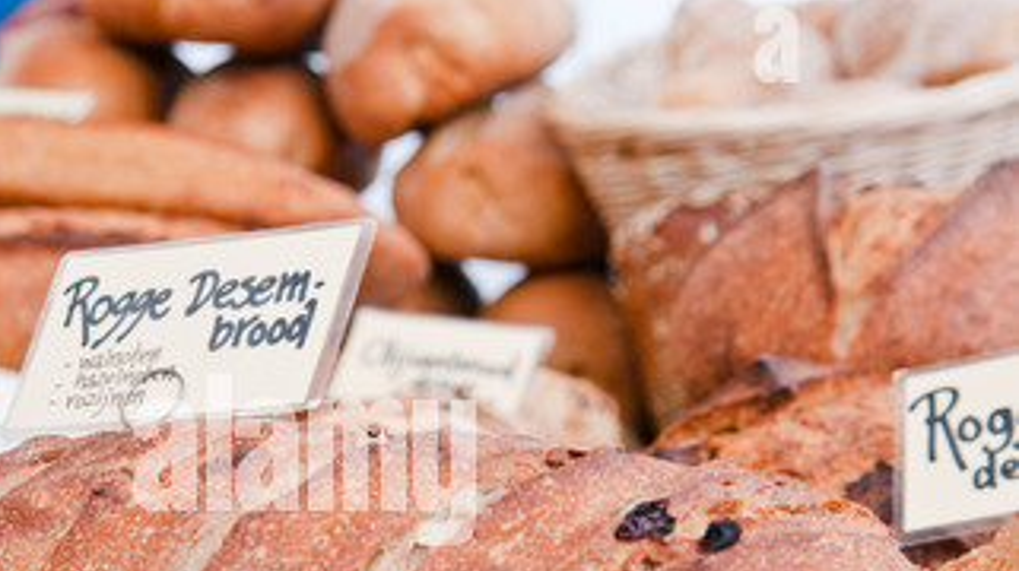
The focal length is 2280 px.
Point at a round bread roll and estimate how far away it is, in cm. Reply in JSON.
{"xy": [499, 191], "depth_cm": 117.5}
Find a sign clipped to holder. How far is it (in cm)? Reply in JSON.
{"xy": [192, 328], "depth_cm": 76.9}
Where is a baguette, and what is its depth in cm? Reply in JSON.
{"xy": [106, 182], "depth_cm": 103.8}
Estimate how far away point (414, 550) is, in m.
0.678
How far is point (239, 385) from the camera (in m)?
0.756
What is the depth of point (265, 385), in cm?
75.3
